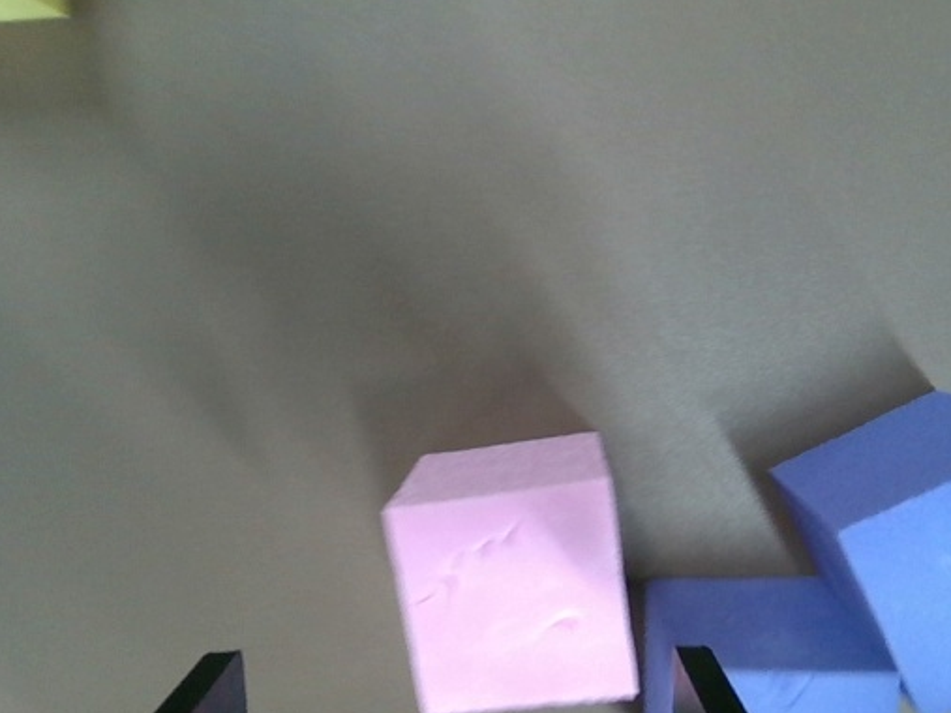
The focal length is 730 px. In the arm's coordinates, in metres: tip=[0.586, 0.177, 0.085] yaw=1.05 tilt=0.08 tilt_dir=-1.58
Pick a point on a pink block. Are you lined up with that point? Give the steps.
Pink block: pixel (499, 533)
Spot straight below the gripper: (473, 604)
Error right in the picture ~ 0.007 m
Error up in the picture ~ 0.020 m
Picture right, in the arm's axes = (cos(yaw), sin(yaw)) = (cos(1.05), sin(1.05)) = (0.498, 0.867)
Picture up, in the arm's axes = (-sin(yaw), cos(yaw)) = (-0.867, 0.498)
Move = error right * picture right + error up * picture up = 0.007 * (0.498, 0.867) + 0.020 * (-0.867, 0.498) = (-0.014, 0.016) m
Goal = tip + move = (0.586, 0.177) + (-0.014, 0.016) = (0.572, 0.193) m
Distance to move = sqrt((-0.014)**2 + 0.016**2) = 0.021 m
Lined up (within 0.02 m)? 0.021 >= 0.02, so no
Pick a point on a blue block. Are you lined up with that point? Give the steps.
Blue block: pixel (946, 515)
Spot straight below the gripper: (473, 604)
Error right in the picture ~ 0.121 m
Error up in the picture ~ 0.024 m
Picture right, in the arm's axes = (cos(yaw), sin(yaw)) = (cos(1.05), sin(1.05)) = (0.498, 0.867)
Picture up, in the arm's axes = (-sin(yaw), cos(yaw)) = (-0.867, 0.498)
Move = error right * picture right + error up * picture up = 0.121 * (0.498, 0.867) + 0.024 * (-0.867, 0.498) = (0.039, 0.117) m
Goal = tip + move = (0.586, 0.177) + (0.039, 0.117) = (0.625, 0.294) m
Distance to move = sqrt(0.039**2 + 0.117**2) = 0.123 m
Lined up (within 0.02 m)? 0.123 >= 0.02, so no
